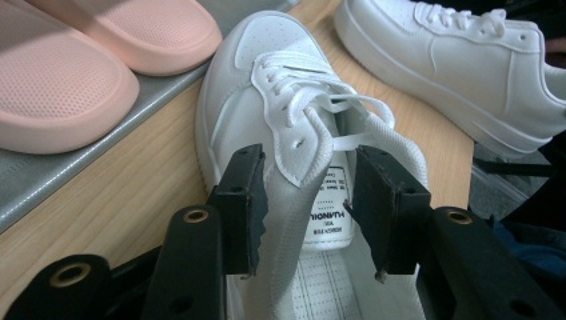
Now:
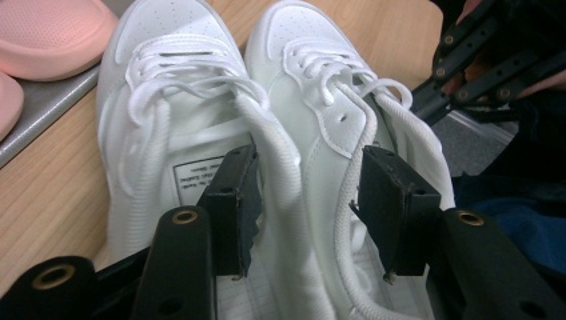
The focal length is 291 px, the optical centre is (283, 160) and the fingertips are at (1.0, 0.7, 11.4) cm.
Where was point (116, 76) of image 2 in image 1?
[237, 79]
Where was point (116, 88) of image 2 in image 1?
[239, 90]
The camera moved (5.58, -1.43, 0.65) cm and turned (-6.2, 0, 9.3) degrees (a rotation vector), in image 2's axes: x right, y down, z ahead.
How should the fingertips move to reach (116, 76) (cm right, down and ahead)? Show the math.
In image 1: (237, 79)
Lens distortion: small
Without the rotation = (237, 79) rotated by (6.2, 0, -9.3) degrees = (220, 53)
Disparity in x = 220 - 116 = 104 px
Pixels from centre = 220 - 283 = -63 px
Depth = (focal length · move right - pixels from centre · move ahead) / disparity = (291 · 5.58 - (-63) · 0.65) / 104 = (1623.78 - (-40.95)) / 104 = 1664.73 / 104 = 16.0 cm
Right of the camera = (x - centre x) · depth / focal length = (116 - 283) · 16.0 / 291 = -9.2 cm
Down from the camera = (y - centre y) · depth / focal length = (76 - 160) · 16.0 / 291 = -4.6 cm
Offset = (right, down, depth) - fingertips = (-9.2, -4.6, 16.0) - (1.0, 0.7, 11.4) = (-10.2, -5.3, 4.6) cm
If I closed now, would that point be between the fingertips? no
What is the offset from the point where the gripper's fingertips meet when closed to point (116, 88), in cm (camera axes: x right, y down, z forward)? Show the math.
In image 1: (239, 90)
Lens distortion: small
Without the rotation = (239, 90) rotated by (6.2, 0, -9.3) degrees = (224, 64)
Disparity in x = 224 - 116 = 108 px
Pixels from centre = 224 - 283 = -59 px
Depth = (focal length · move right - pixels from centre · move ahead) / disparity = (291 · 5.58 - (-59) · 0.65) / 108 = (1623.78 - (-38.35)) / 108 = 1662.13 / 108 = 15.4 cm
Right of the camera = (x - centre x) · depth / focal length = (116 - 283) · 15.4 / 291 = -8.8 cm
Down from the camera = (y - centre y) · depth / focal length = (88 - 160) · 15.4 / 291 = -3.8 cm
Offset = (right, down, depth) - fingertips = (-8.8, -3.8, 15.4) - (1.0, 0.7, 11.4) = (-9.8, -4.5, 4.0) cm
If I closed now, would that point be between the fingertips? no
